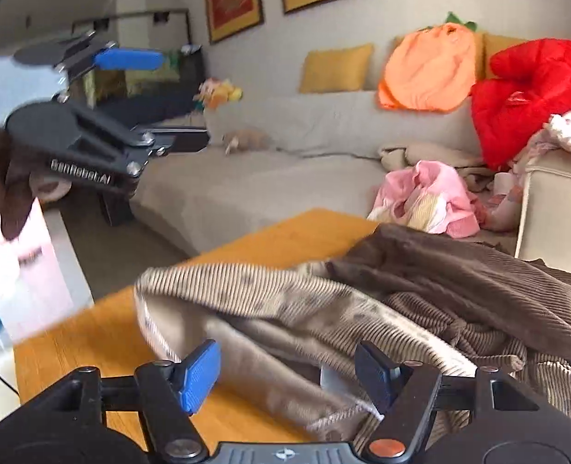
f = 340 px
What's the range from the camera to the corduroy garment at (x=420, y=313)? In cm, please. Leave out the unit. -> 26.9
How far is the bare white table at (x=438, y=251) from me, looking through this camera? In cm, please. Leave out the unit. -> not in the image
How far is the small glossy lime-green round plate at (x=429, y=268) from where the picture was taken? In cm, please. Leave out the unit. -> not in the image
